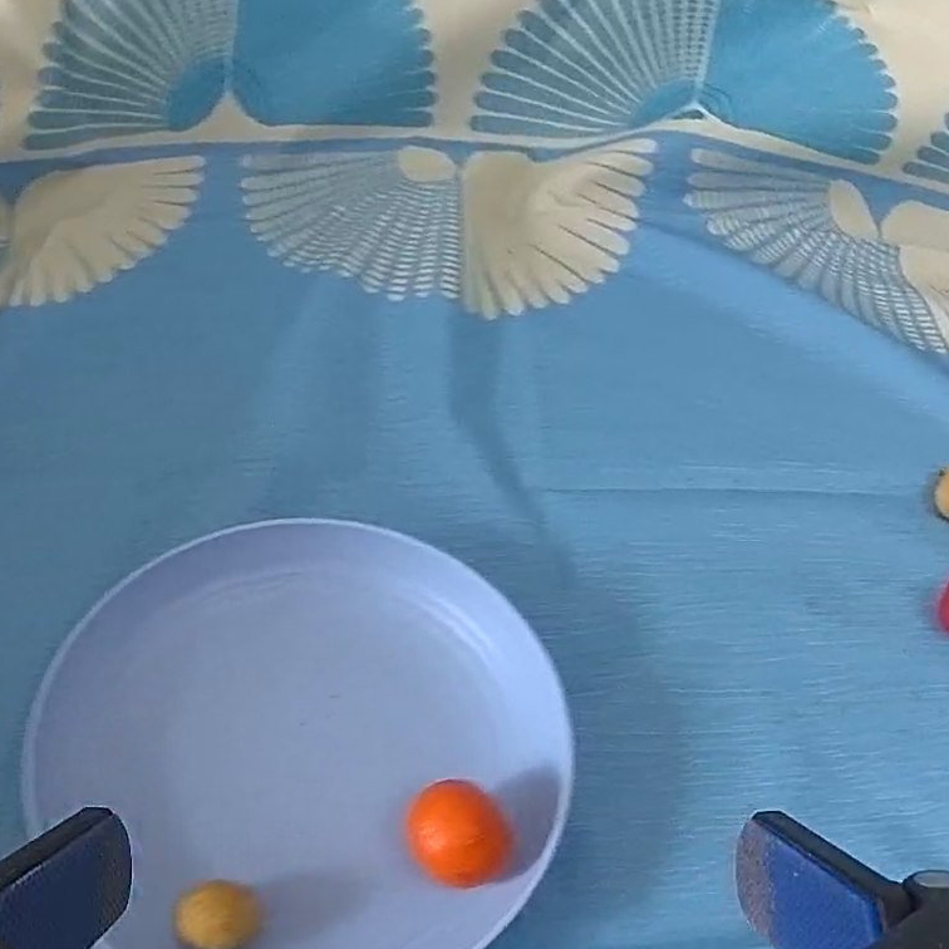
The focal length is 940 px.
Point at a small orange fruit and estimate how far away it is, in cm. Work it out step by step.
Location: (462, 839)
Opposite edges: (422, 792), (496, 877)
Size in the image = √((496 − 422)² + (877 − 792)²) = 113 px
Physical size ≈ 3.7 cm
Depth = focal length × physical size ÷ size in the image = 940 × 3.7 ÷ 113 = 30.8 cm
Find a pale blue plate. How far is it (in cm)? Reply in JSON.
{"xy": [260, 697], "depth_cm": 34.5}
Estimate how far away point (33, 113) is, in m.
0.481
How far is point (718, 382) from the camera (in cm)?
44.8
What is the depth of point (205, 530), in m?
0.389
